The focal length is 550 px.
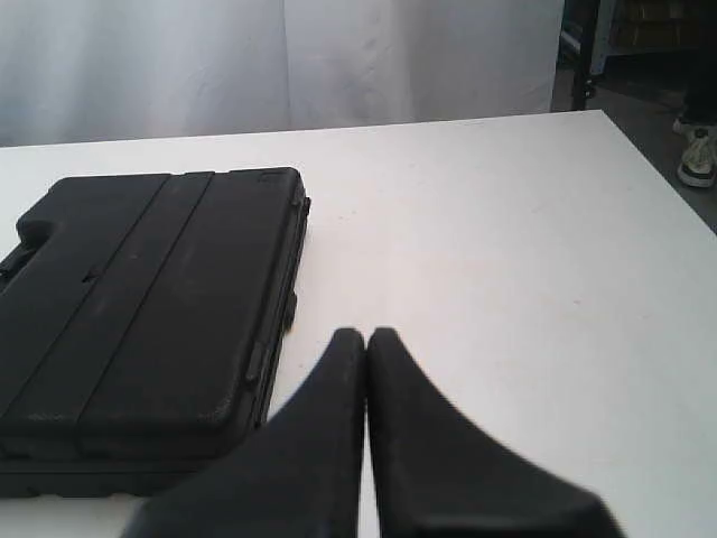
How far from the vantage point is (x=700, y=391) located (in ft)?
1.068

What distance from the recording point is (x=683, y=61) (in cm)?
267.5

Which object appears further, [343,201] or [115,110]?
[115,110]

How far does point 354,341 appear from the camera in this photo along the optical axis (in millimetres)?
109

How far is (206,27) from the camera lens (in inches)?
30.45

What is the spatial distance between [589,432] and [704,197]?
5.765ft

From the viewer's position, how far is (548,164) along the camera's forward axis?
56.4 centimetres

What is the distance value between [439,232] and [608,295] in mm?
142

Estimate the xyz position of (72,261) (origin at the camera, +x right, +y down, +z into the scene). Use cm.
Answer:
(-19.1, 1.0, 37.4)

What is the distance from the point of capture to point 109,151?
66.1cm

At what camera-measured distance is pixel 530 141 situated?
0.607 m

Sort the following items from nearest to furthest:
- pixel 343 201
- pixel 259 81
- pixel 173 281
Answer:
1. pixel 173 281
2. pixel 343 201
3. pixel 259 81

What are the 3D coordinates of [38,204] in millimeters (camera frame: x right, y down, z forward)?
(-251, -33, 439)

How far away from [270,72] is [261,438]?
778 mm

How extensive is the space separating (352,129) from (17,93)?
53.6cm

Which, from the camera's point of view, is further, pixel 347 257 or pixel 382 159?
pixel 382 159

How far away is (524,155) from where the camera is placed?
1.914 ft

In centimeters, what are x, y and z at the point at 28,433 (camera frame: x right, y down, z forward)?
(-15.5, 8.8, 26.3)

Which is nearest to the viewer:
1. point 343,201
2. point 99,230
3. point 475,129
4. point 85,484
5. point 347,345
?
point 347,345

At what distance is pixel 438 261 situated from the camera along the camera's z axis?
1.456 ft

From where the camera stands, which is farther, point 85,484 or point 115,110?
point 115,110

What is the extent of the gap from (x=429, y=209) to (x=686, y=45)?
8.773 ft

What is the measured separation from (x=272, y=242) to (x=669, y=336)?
10.55 inches
